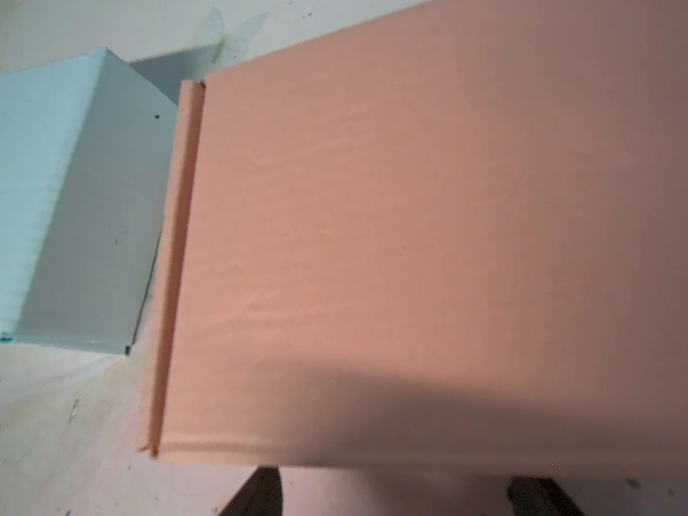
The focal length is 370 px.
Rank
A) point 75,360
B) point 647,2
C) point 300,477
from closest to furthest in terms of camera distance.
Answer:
point 647,2 < point 300,477 < point 75,360

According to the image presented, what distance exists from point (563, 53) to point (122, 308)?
0.557 ft

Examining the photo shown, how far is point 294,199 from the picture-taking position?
3.87 inches

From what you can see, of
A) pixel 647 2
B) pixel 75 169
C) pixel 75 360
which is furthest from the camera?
pixel 75 360

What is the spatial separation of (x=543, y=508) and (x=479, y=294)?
0.043 metres

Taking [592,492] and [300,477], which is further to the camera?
[300,477]

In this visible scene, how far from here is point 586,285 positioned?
65 millimetres

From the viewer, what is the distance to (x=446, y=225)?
0.263ft

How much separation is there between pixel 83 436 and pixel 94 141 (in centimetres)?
10.9

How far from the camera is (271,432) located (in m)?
0.081

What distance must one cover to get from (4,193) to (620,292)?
19.7 centimetres

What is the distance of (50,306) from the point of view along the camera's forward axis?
0.138 m

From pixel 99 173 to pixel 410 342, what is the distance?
136 millimetres

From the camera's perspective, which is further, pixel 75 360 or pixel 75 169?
pixel 75 360

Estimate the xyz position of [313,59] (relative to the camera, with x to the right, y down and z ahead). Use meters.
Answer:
(-0.008, -0.053, 0.110)

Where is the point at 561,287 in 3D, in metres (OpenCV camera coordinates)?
(0.042, 0.005, 0.067)

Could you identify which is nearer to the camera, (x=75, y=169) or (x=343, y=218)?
(x=343, y=218)

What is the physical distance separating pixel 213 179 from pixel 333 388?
0.219ft

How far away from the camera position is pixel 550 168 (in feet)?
0.246

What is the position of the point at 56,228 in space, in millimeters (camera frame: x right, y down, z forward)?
(-95, -9, 139)

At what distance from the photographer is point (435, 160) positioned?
0.282ft

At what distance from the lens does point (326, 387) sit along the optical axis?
0.079m

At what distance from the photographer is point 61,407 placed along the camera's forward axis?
0.174m
